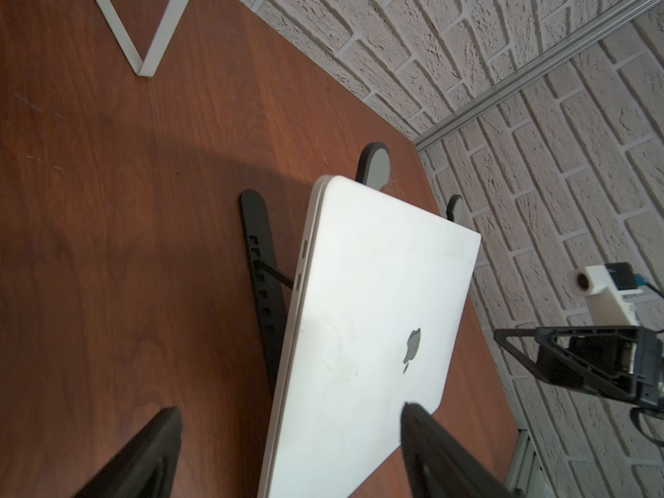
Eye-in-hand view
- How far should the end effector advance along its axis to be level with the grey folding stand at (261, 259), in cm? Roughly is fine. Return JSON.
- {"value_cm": 16}
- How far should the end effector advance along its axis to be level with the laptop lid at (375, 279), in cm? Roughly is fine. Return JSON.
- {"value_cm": 9}
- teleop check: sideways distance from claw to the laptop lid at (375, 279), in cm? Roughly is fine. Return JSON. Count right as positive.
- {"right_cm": 5}
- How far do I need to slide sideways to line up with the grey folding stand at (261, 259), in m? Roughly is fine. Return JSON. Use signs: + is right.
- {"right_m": -0.03}
